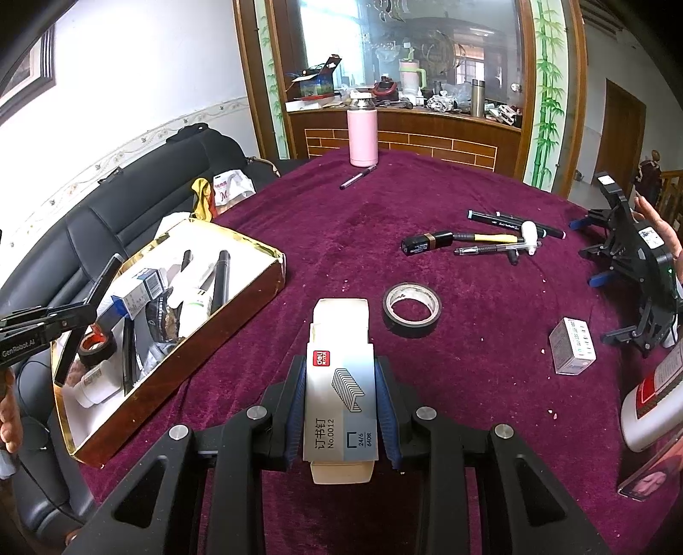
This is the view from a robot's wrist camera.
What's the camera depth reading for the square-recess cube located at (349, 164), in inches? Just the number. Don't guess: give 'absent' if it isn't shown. absent
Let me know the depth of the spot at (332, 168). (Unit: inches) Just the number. 22.2
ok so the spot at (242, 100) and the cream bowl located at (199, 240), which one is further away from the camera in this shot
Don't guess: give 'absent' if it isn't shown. absent
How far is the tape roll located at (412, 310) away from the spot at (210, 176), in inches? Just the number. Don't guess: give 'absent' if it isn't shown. 51.0
